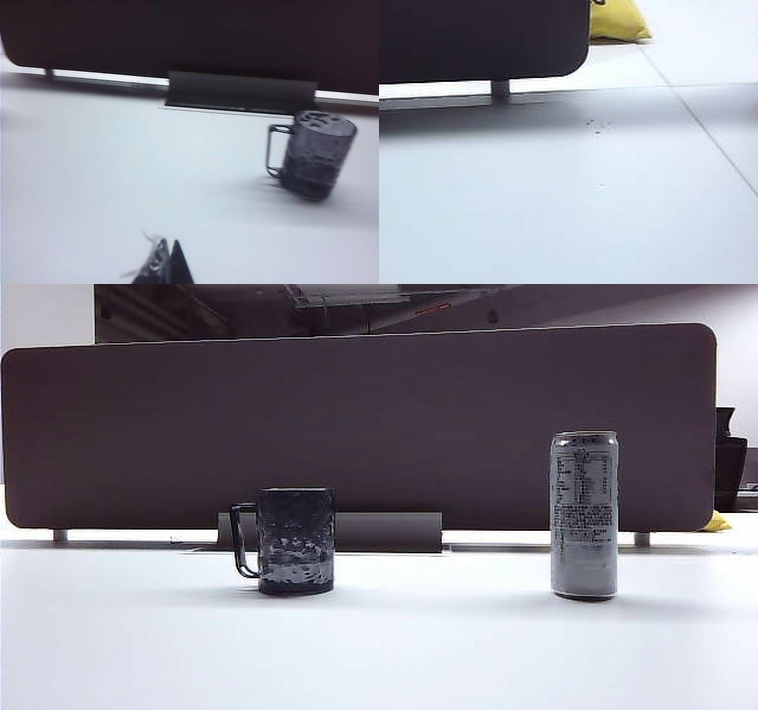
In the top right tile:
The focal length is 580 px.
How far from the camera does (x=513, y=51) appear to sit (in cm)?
63.3

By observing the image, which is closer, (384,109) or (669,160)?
(669,160)

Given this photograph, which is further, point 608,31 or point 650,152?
point 608,31

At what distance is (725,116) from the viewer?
63.0cm

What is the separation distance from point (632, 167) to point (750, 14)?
1.991 feet

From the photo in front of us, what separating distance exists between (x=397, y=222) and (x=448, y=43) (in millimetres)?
246

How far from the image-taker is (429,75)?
635 mm

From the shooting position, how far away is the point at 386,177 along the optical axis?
0.507 m

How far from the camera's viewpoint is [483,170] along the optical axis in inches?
20.41

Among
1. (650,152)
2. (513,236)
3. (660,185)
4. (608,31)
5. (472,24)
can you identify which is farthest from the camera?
(608,31)

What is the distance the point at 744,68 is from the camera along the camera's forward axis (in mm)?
773

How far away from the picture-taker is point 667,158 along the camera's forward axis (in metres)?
0.546

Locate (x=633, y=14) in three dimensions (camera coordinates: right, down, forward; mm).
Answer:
(90, -180, 839)

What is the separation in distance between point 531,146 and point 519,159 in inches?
1.09

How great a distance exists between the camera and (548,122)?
61.8cm

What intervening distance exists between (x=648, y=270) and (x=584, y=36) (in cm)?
31.3

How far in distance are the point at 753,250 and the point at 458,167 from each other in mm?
255

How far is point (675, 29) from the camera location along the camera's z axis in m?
0.944

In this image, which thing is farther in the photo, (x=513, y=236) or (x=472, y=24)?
(x=472, y=24)

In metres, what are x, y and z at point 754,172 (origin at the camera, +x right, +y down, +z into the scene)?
(0.159, 0.026, 0.522)

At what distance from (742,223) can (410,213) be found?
25.4 centimetres

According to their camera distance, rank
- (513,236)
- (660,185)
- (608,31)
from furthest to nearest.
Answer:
1. (608,31)
2. (660,185)
3. (513,236)

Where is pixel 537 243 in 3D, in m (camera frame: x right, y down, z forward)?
(-0.023, 0.074, 0.421)
